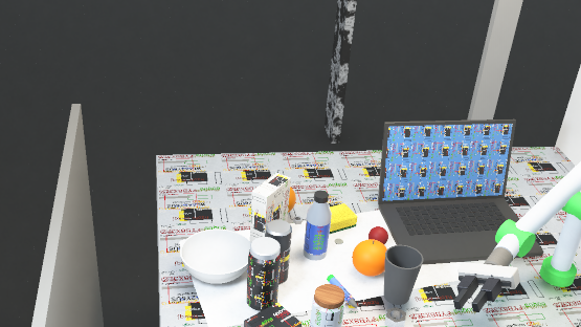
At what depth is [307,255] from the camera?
153.9cm

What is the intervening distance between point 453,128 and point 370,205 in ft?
0.907

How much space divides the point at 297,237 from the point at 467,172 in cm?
46.6

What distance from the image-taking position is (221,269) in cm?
148.6

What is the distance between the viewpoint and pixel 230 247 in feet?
4.990

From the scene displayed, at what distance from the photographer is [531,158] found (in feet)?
6.547

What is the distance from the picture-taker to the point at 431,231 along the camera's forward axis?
5.376ft

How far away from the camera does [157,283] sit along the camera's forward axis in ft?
8.233

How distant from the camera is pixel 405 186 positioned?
1718mm

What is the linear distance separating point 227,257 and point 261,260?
0.680 ft

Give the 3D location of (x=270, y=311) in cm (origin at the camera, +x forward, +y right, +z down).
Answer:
(135.5, -3.8, 28.5)

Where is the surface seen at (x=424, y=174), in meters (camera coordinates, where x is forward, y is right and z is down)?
(1.717, 0.328, 0.027)

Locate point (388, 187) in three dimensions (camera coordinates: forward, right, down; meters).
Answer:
(1.710, 0.239, 0.057)

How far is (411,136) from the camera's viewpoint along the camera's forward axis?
167.7 centimetres

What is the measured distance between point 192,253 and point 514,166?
0.968 m

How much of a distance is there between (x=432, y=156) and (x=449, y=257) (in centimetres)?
26.9

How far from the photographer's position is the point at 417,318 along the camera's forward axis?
1403mm
